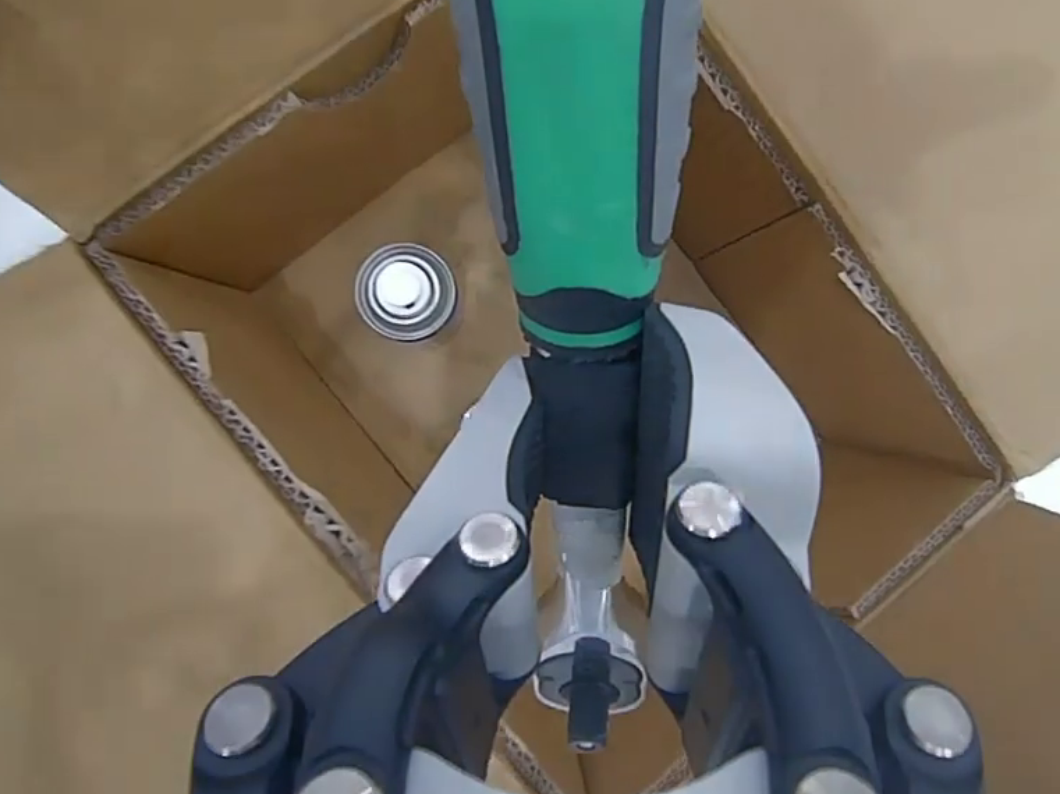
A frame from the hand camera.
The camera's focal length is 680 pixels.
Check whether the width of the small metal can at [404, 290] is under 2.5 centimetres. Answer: no
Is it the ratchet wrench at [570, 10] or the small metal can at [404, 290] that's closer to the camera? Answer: ratchet wrench
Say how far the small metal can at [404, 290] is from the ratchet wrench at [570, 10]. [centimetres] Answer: 23.8
